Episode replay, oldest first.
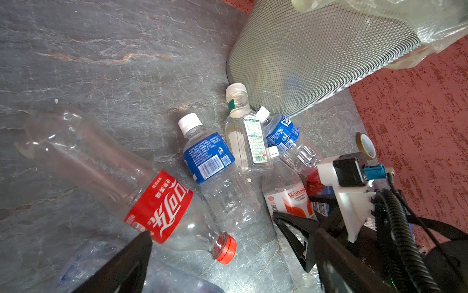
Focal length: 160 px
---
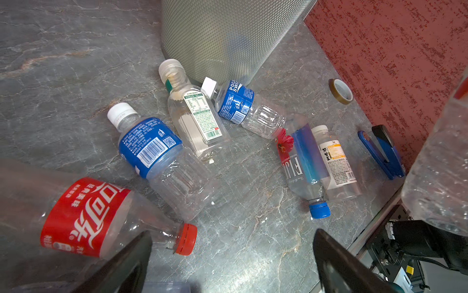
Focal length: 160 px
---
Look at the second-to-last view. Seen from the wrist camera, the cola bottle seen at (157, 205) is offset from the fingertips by 7.4 centimeters to the left.
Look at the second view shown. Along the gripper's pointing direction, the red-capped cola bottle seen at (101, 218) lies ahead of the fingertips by 4.3 centimeters.
